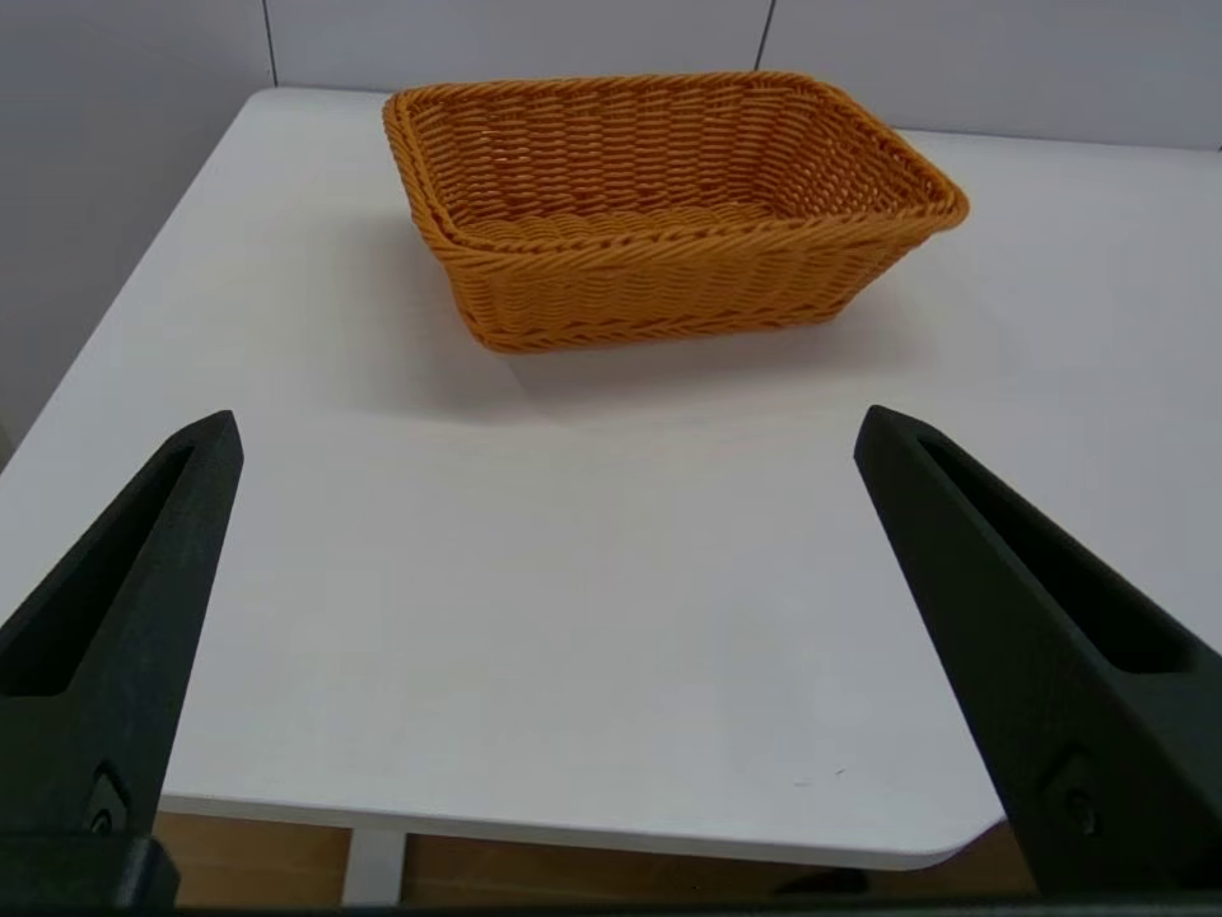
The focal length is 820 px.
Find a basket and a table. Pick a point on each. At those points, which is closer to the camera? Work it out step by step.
Basket: at (672, 204), depth ≈ 58.3 cm
Table: at (567, 572), depth ≈ 36.6 cm
Comparison: 36.6 < 58.3
Closer to the camera: table
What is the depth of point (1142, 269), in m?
0.574
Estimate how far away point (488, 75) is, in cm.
69.0
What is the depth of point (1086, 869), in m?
0.077
